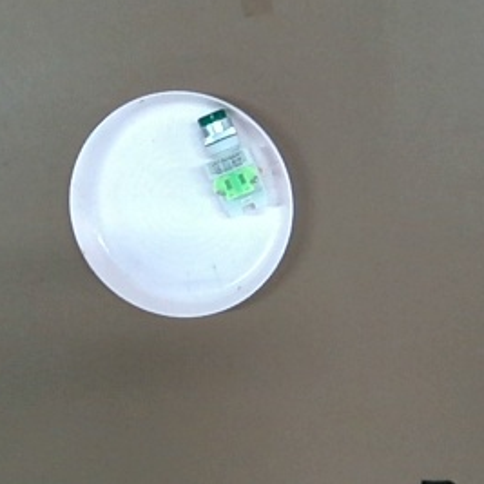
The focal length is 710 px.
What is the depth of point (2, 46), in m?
0.583
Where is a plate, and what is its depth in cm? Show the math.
Position in the image: (151, 236)
Edges: (181, 91), (181, 318)
Span in pixels = 318 - 91 = 227 px
Real span ~ 18.7 cm
Distance = focal length * real span / span in pixels = 710 * 18.7 / 227 = 58.5 cm
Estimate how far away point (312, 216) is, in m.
0.575
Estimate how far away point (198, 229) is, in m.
0.586
